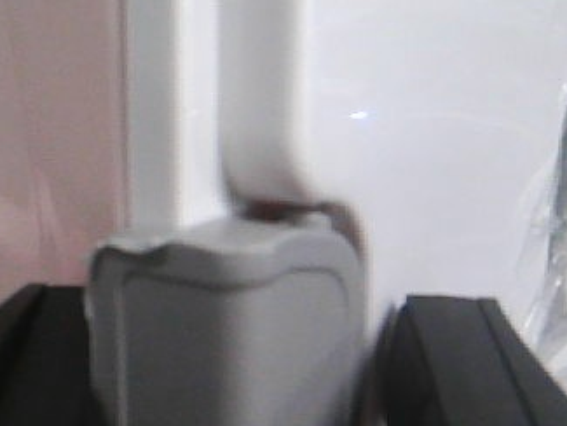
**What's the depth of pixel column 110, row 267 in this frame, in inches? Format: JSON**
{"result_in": 3.5}

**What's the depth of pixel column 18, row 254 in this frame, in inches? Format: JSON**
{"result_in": 5.2}

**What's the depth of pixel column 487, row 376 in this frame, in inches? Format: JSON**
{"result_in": 3.8}

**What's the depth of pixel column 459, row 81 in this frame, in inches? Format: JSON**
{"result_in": 5.3}

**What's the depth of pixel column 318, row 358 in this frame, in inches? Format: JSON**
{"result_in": 4.0}

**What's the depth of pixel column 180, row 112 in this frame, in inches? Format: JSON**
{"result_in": 4.0}

